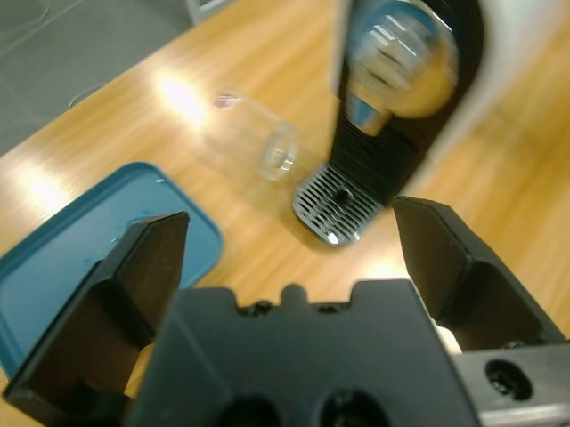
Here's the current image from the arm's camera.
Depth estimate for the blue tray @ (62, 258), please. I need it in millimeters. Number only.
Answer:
283
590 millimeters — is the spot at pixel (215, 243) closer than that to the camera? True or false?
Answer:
true
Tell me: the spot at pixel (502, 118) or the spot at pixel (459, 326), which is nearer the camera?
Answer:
spot at pixel (459, 326)
